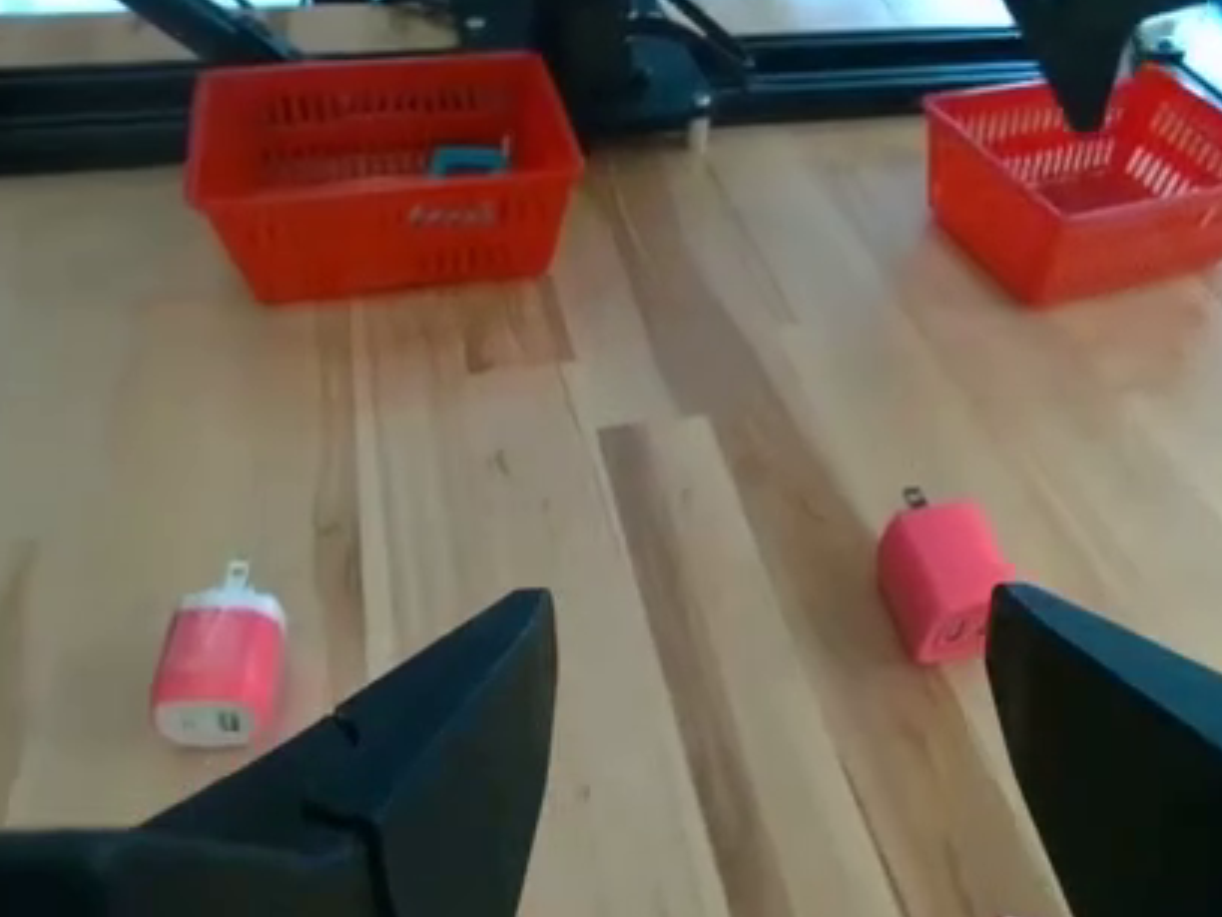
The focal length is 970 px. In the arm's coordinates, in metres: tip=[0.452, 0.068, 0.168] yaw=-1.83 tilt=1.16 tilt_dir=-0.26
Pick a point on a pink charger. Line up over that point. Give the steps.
Pink charger: at (941, 576)
Spot straight below the gripper: below the image
Error right in the image ≈ 0.065 m
Error up in the image ≈ 0.124 m
Image right, in the arm's axes = (cos(yaw), sin(yaw)) = (cos(-1.83), sin(-1.83)) = (-0.256, -0.967)
Image up, in the arm's axes = (-sin(yaw), cos(yaw)) = (0.967, -0.256)
Move = error right × image right + error up × image up = 0.065 × (-0.256, -0.967) + 0.124 × (0.967, -0.256) = (0.103, -0.095) m
Target = tip + move = (0.452, 0.068) + (0.103, -0.095) = (0.555, -0.027) m
Distance to move = √(0.103² + (-0.095)²) = 0.140 m
Lined up before the move (within 0.02 m)? 0.140 ≥ 0.02, so no
